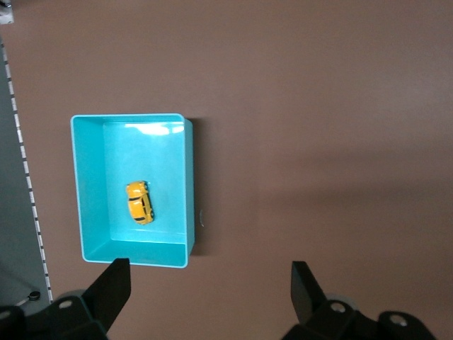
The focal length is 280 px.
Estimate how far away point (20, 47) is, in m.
0.66
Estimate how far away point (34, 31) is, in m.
0.65
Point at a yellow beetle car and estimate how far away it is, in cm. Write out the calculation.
Pixel: (140, 209)
Opposite edges: (134, 182), (144, 224)
Apparent size = sqrt((144 - 134)^2 + (224 - 182)^2) = 43 px
Real size: about 10.3 cm
Depth = focal length * real size / apparent size = 280 * 10.3 / 43 = 67.1 cm
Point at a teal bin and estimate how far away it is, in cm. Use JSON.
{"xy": [120, 150], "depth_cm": 66.9}
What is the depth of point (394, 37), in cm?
56.4
